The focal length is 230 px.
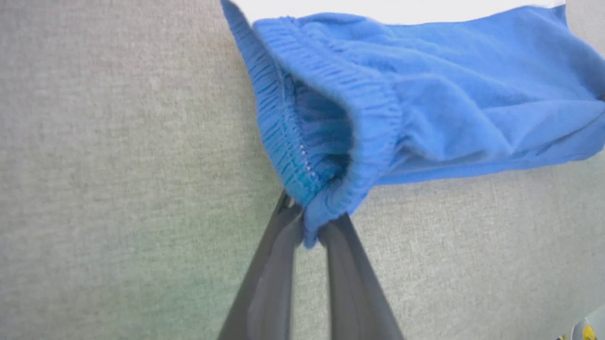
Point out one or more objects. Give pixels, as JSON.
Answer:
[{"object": "gathered waistband", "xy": [331, 117]}]

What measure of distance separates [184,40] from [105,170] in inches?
2.98

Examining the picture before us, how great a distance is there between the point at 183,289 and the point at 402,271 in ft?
0.386

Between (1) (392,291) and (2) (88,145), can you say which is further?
(1) (392,291)

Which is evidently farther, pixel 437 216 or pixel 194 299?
pixel 437 216

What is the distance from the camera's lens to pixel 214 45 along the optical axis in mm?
124

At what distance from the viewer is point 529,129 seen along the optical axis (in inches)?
5.42

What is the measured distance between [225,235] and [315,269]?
0.049 meters

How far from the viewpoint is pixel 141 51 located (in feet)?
0.377

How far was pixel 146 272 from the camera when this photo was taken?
0.102 metres

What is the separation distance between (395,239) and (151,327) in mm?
130

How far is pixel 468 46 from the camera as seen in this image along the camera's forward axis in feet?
0.519

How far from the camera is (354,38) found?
13.3 cm

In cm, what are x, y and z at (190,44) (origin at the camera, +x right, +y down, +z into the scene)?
(-5.9, -6.2, 12.1)

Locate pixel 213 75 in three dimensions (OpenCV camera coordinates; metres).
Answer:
(-0.046, -0.045, 0.121)

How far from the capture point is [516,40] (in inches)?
6.87

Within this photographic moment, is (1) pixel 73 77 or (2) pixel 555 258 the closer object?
(1) pixel 73 77

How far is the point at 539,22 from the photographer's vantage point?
17.6cm
